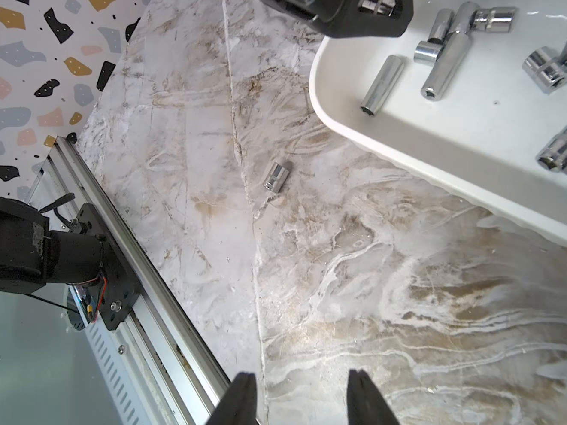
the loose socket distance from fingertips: 21.8 centimetres.
